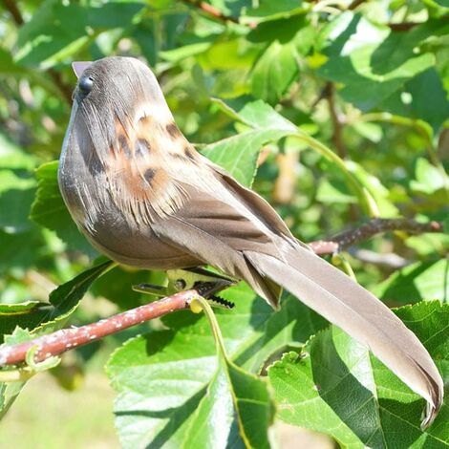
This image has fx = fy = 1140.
- length (the decorative bird figurine): 151 millimetres
- the green leaf located at (x=193, y=365) real width: 52 millimetres
- the leaf stem located at (x=346, y=172) max extent: 48 millimetres
